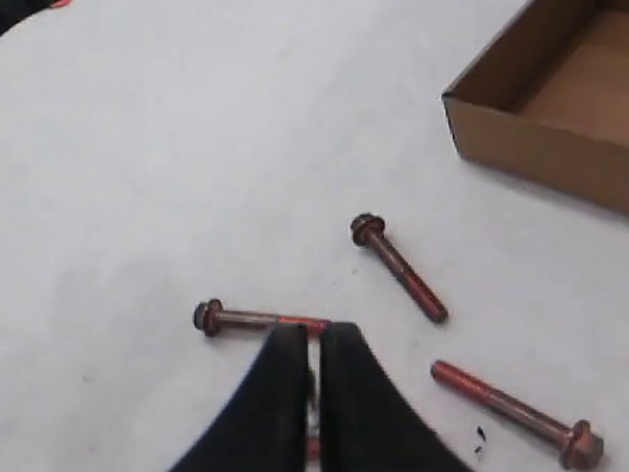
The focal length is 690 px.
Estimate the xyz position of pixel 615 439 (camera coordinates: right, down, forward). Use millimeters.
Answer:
(108, 72, 255)

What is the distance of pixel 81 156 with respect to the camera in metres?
0.449

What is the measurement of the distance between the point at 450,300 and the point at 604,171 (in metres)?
0.086

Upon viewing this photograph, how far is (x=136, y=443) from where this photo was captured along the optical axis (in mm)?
315

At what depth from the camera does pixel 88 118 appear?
471mm

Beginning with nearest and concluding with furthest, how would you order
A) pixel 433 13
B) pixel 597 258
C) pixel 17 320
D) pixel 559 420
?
pixel 559 420
pixel 597 258
pixel 17 320
pixel 433 13

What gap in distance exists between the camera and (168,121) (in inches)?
17.41

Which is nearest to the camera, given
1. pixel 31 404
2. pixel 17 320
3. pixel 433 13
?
pixel 31 404

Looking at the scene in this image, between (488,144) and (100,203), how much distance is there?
0.232 meters

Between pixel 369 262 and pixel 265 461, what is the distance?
25.9 cm

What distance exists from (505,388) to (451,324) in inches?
1.39

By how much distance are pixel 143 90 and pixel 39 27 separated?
0.166 metres

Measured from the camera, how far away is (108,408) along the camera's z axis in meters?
0.330

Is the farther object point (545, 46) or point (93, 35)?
point (93, 35)

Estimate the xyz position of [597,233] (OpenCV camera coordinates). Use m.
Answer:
(0.124, -0.001, 0.303)

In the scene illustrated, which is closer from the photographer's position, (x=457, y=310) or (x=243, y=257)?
(x=457, y=310)

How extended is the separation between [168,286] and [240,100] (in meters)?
0.137

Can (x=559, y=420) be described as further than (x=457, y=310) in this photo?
No

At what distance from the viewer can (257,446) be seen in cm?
7.8

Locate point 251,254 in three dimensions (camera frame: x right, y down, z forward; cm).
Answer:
(-3.3, 0.9, 35.7)

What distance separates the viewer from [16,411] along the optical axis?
0.346m

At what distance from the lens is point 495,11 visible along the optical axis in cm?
40.7

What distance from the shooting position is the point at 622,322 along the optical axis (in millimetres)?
277
